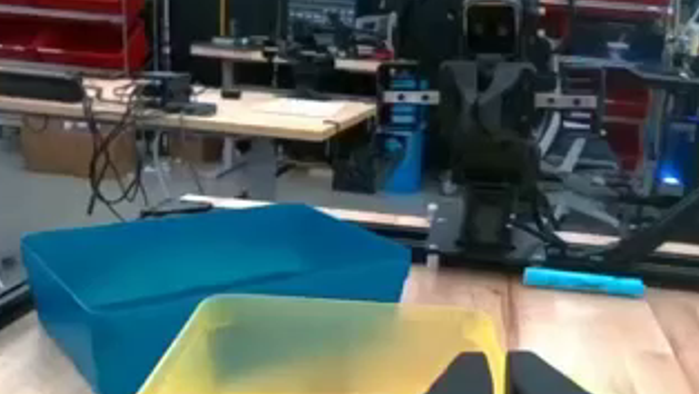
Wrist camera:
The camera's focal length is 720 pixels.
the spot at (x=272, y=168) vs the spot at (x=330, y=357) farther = the spot at (x=272, y=168)
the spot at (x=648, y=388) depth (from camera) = 50.7 cm
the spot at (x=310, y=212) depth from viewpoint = 70.9 cm
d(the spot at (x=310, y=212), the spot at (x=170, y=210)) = 21.9 cm
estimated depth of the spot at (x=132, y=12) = 514.7 cm
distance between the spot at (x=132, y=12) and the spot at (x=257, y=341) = 503.7 cm
